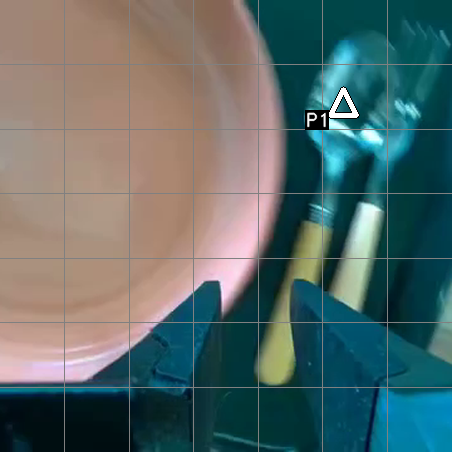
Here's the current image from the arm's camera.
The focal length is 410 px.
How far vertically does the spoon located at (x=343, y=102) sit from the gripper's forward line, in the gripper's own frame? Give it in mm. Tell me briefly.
Moving 42 millimeters up aligns it.
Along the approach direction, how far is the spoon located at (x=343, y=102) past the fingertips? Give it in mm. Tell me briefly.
131 millimeters more.
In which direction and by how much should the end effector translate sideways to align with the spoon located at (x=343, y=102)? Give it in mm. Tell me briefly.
Approximately 55 millimeters to the right.
